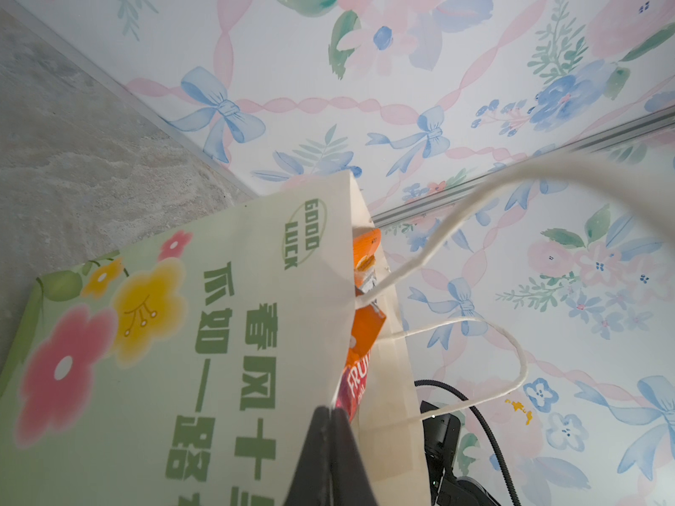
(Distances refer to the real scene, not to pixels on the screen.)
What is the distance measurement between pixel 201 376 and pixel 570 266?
2.717ft

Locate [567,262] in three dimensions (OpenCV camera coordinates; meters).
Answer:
(0.549, 0.021, 0.683)

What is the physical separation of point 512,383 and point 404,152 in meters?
0.541

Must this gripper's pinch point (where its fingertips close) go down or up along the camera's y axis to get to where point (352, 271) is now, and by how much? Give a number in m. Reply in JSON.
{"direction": "up", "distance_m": 0.046}

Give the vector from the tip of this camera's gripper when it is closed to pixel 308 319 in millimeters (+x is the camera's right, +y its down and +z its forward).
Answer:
(-9, -28, 19)

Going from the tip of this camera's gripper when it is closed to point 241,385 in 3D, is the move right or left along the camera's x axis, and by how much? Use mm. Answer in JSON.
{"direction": "left", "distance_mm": 36}

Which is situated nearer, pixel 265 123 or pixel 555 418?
pixel 265 123

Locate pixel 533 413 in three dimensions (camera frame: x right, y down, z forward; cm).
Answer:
(43.2, 33.2, 62.1)

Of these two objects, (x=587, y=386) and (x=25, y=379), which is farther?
(x=587, y=386)

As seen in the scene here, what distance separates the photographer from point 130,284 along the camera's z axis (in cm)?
17.2

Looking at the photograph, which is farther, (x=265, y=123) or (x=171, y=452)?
(x=265, y=123)

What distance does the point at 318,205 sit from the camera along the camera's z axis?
137 millimetres

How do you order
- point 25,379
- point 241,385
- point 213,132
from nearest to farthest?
point 241,385, point 25,379, point 213,132

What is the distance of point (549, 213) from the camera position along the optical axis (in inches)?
28.69

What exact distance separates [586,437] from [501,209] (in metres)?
0.508

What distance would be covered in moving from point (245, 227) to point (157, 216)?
0.916 ft

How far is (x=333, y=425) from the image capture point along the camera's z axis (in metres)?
0.081

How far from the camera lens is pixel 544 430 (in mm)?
605

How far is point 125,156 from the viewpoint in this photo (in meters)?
0.339

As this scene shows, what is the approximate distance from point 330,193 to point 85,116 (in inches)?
13.39

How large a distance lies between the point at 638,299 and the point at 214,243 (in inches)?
33.69

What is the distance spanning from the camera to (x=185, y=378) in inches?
4.83

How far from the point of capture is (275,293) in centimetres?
12.3

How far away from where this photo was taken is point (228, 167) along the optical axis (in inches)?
22.22

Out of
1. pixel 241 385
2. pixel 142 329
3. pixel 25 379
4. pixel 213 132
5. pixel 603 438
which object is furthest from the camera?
pixel 603 438

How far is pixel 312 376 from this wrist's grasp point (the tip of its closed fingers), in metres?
0.016

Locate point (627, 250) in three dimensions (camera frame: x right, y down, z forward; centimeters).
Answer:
(65.4, -0.5, 64.8)
